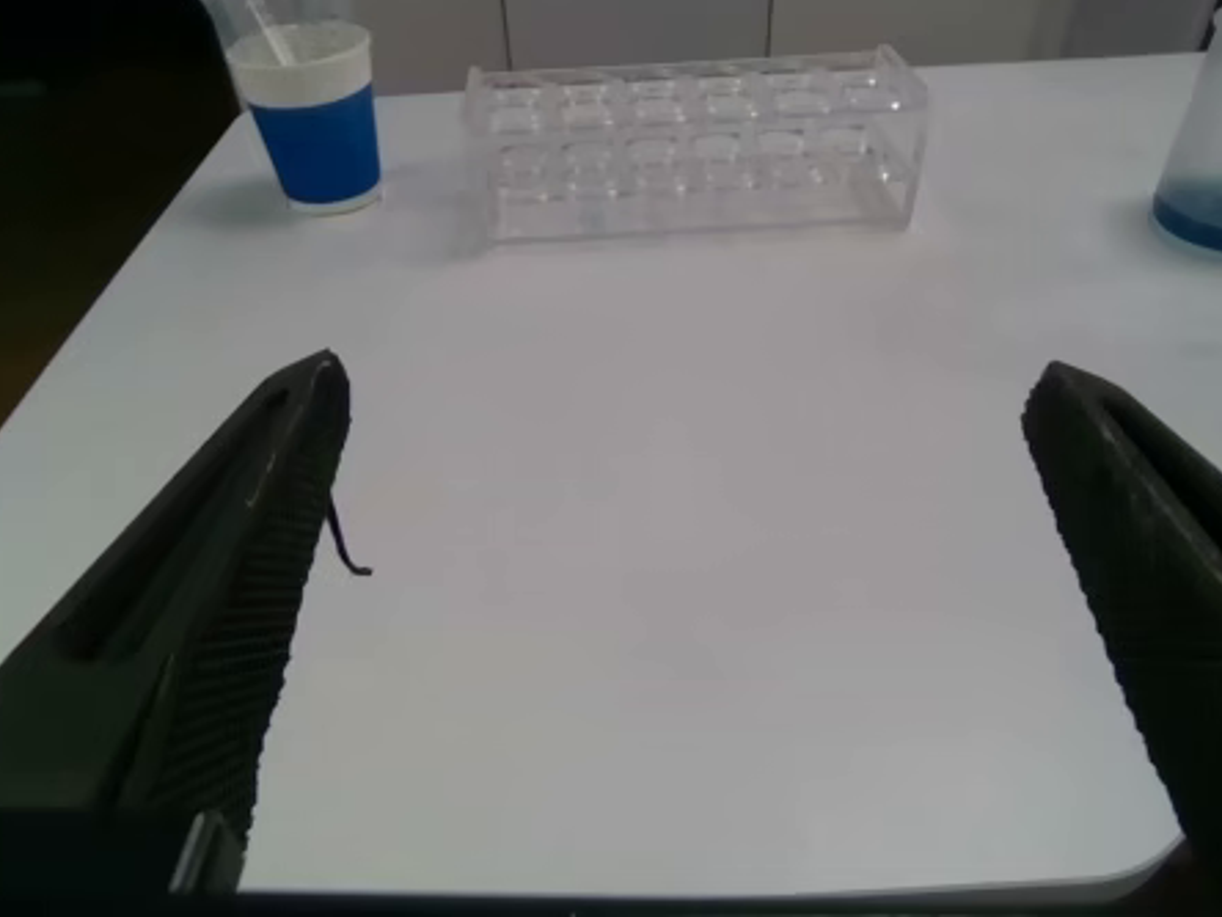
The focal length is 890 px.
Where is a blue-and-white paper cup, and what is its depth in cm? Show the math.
Position in the image: (309, 95)
Edge pixels: (297, 25), (310, 209)
Size in the image = √((310 − 297)² + (209 − 25)²) = 184 px
Actual size ≈ 10.3 cm
Depth = focal length × actual size / size in the image = 890 × 10.3 / 184 = 49.8 cm
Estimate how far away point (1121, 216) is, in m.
0.482
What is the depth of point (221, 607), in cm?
7.9
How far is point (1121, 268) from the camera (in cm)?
44.4
